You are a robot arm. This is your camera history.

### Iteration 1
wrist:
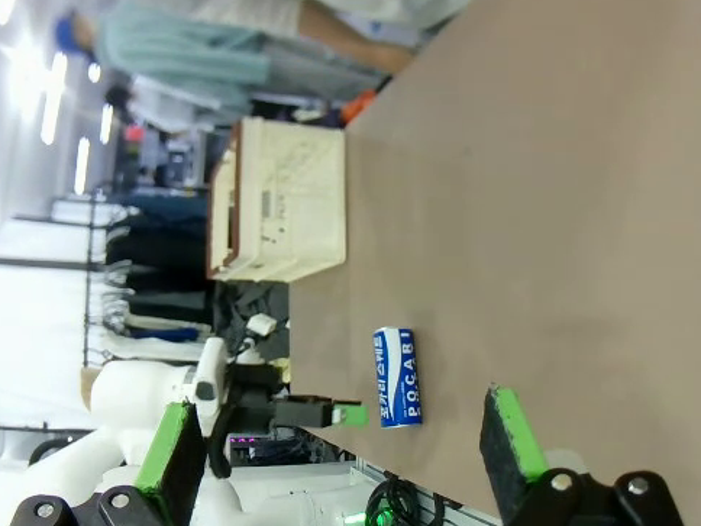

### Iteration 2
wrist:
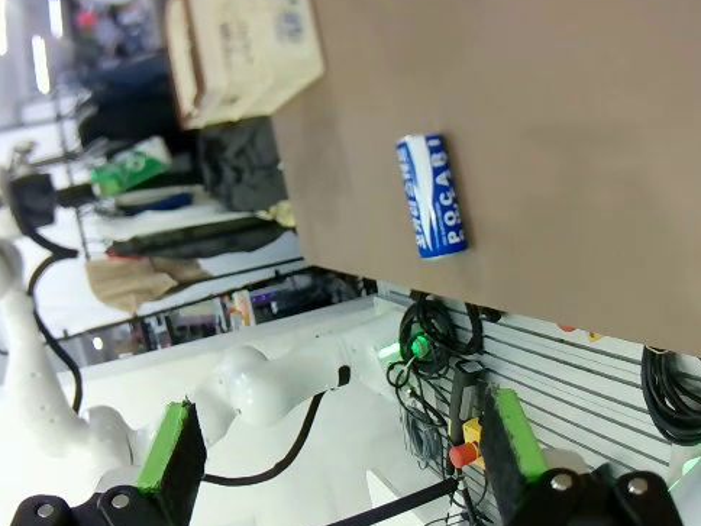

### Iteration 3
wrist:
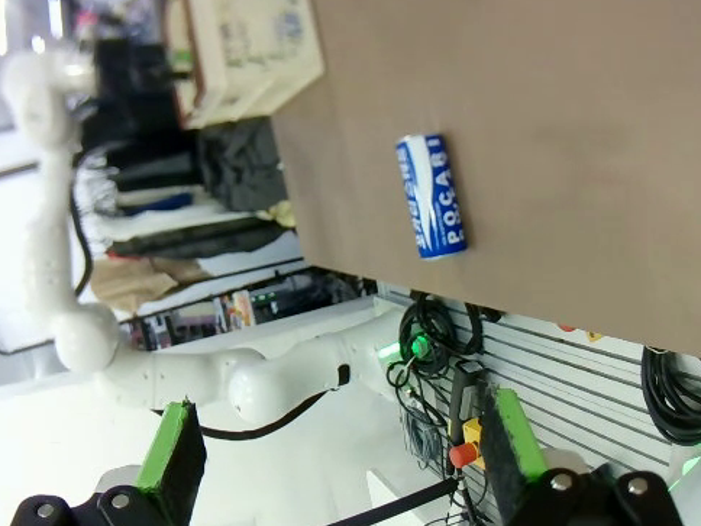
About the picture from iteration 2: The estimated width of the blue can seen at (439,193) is 5.1 cm.
